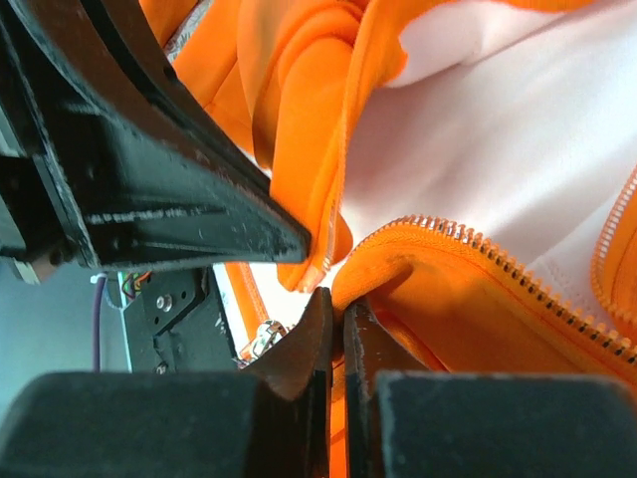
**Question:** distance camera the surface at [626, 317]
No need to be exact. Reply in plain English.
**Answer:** It's 16 cm away.

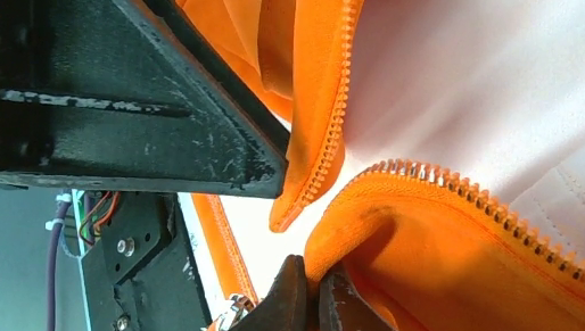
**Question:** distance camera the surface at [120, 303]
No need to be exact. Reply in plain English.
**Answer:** It's 35 cm away.

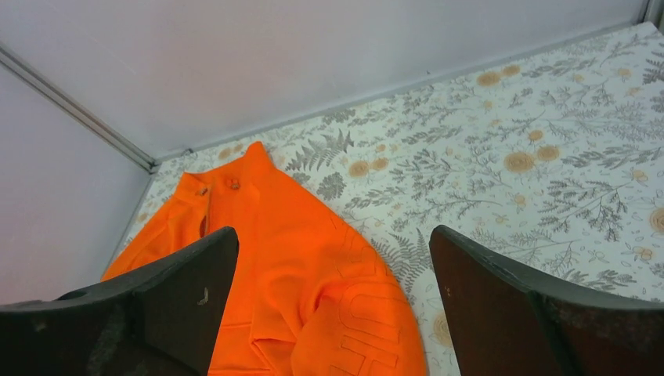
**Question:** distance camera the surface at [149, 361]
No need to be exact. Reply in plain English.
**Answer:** It's 8 cm away.

